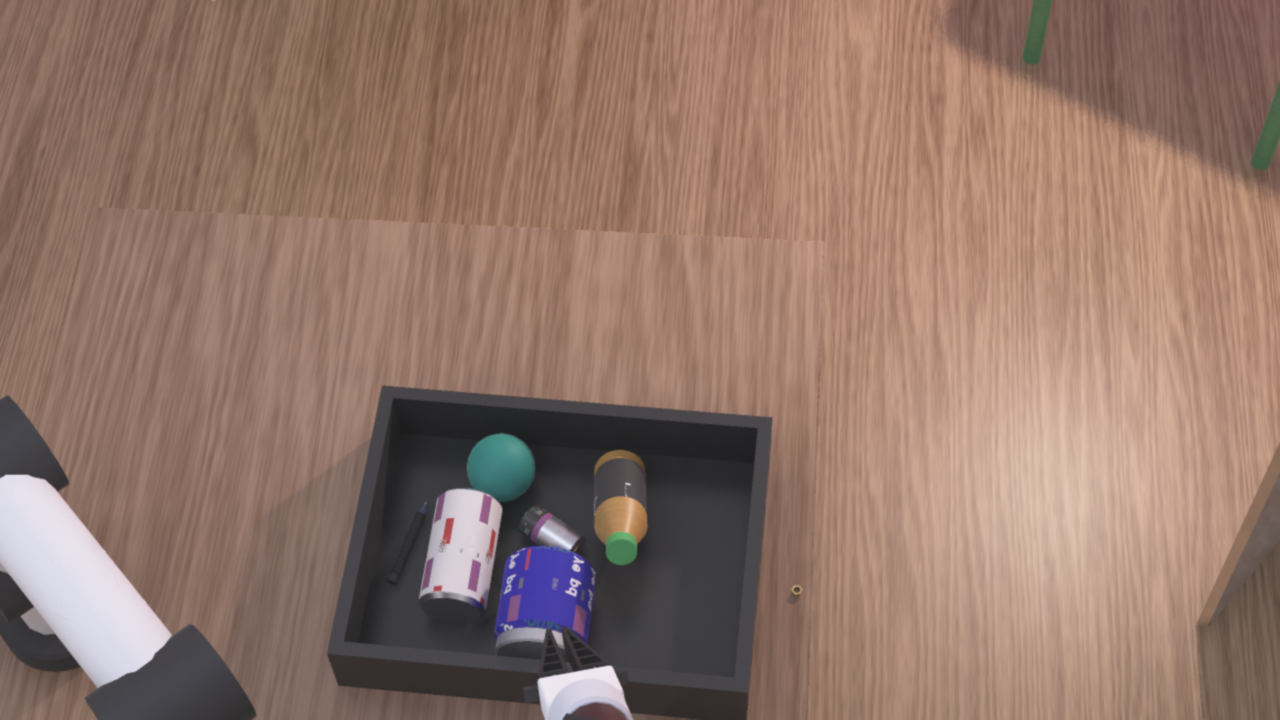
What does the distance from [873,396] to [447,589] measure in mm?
1039

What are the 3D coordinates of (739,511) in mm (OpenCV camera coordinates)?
(101, 154, 2154)

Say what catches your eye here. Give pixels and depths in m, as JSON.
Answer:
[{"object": "ball", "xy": [501, 467], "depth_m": 2.115}, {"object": "battery", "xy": [550, 531], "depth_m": 2.111}]

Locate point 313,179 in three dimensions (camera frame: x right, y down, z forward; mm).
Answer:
(-488, -270, 3158)

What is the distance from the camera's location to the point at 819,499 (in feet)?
9.34

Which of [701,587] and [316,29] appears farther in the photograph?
[316,29]

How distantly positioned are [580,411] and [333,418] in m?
0.28

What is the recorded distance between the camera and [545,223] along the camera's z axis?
10.183 ft

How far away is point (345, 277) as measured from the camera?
2.33m

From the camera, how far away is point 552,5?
333.1 cm

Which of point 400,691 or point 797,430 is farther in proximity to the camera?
point 797,430

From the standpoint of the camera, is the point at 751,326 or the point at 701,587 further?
the point at 751,326

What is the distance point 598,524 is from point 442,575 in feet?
0.52

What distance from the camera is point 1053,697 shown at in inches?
105.72

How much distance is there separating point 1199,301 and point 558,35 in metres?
1.06

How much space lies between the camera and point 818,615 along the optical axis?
9.038ft

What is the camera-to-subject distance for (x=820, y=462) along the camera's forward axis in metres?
2.88

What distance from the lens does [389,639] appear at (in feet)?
6.85
